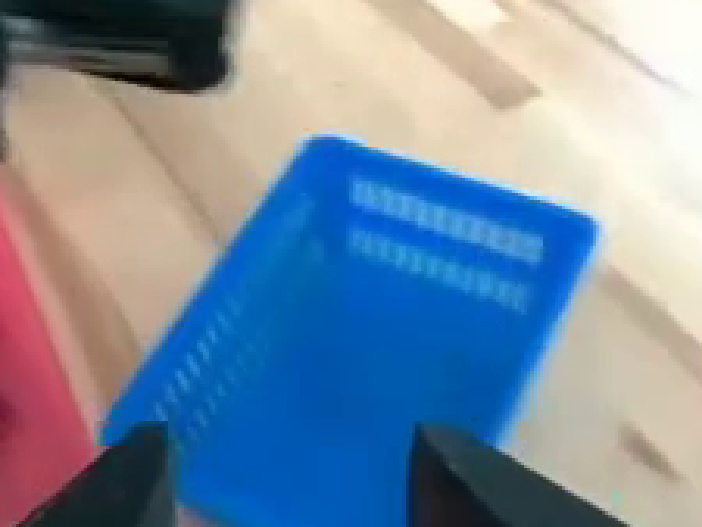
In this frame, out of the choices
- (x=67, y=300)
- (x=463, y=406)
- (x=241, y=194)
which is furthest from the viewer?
(x=241, y=194)

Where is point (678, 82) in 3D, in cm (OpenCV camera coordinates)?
(14.6, -8.2, 48.8)

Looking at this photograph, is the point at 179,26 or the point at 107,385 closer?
the point at 179,26

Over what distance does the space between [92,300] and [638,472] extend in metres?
0.224

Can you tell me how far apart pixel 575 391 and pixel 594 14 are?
0.722 feet

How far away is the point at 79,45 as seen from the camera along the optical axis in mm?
179

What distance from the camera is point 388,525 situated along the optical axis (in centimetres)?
35.4

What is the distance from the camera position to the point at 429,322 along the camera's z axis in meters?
0.404

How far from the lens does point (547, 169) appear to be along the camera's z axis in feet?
1.502

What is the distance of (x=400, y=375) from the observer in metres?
0.392

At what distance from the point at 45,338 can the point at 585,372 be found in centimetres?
21.3

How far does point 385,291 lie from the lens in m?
0.414

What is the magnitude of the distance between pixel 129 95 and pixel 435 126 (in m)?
0.154

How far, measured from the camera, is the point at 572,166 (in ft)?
1.503

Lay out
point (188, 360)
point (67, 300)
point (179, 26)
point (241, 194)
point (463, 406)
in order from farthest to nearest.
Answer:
1. point (241, 194)
2. point (67, 300)
3. point (463, 406)
4. point (188, 360)
5. point (179, 26)

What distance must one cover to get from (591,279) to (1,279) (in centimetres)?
24.7

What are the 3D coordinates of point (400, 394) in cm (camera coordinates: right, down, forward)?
(1.7, 4.9, 38.7)

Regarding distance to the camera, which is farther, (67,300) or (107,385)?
(67,300)

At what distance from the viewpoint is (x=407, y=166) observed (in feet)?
1.255

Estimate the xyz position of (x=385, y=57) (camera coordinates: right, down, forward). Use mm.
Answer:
(15, -101, 511)

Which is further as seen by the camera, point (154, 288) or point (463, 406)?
point (154, 288)

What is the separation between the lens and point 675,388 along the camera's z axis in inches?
15.18

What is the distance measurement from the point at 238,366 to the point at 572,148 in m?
0.186
